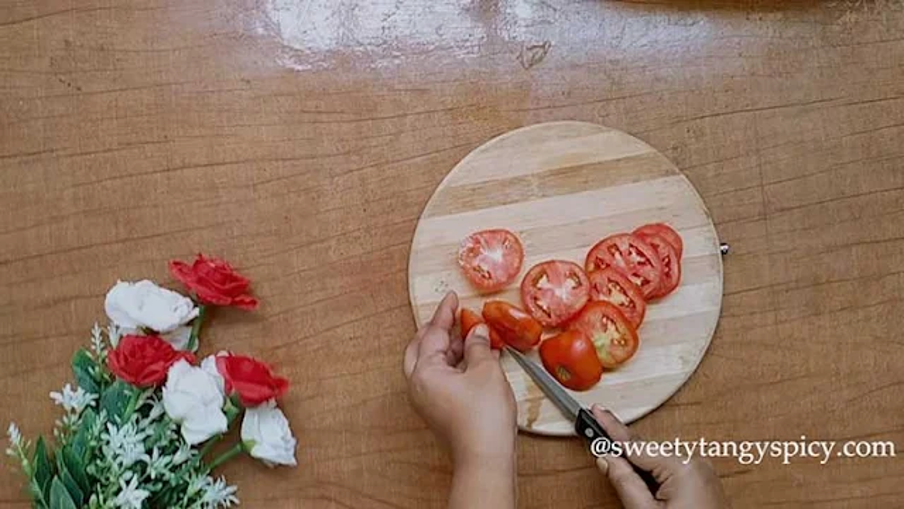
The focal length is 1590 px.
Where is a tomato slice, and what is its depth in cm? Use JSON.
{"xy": [627, 260], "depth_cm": 129.9}
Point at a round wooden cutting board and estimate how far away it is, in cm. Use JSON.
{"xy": [567, 224], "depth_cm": 132.2}
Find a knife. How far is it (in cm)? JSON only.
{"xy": [572, 410], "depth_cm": 128.4}
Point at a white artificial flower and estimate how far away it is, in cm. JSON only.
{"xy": [147, 307], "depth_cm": 127.4}
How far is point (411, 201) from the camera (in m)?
1.343
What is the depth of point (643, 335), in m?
1.308
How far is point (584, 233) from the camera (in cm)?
132.0
